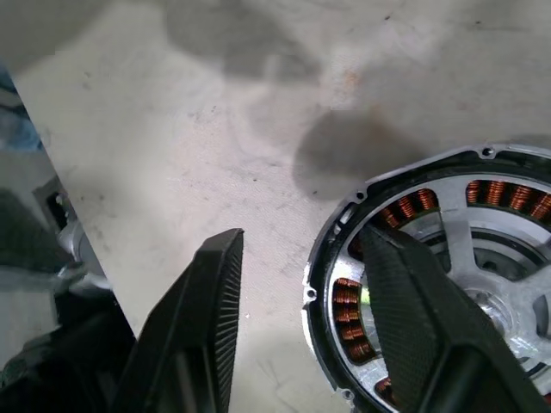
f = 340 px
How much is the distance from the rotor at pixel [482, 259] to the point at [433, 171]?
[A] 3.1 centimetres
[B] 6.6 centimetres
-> A
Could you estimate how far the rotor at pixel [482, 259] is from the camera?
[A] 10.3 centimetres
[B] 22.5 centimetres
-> A
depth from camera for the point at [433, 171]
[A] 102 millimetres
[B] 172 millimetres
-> A
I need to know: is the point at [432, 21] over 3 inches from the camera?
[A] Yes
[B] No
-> A
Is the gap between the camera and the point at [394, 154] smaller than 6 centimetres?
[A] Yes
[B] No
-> B
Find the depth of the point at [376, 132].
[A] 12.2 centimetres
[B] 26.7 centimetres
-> A
